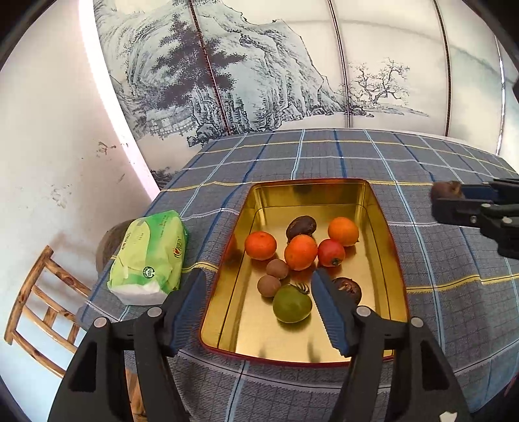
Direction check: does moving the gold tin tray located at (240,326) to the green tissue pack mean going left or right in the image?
Left.
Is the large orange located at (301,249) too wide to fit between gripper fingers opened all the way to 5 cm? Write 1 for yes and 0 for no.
0
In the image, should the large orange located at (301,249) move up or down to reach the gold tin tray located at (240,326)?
Down.
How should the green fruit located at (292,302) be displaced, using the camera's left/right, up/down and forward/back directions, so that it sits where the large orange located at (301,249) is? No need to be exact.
2 cm right / 4 cm up / 4 cm forward.
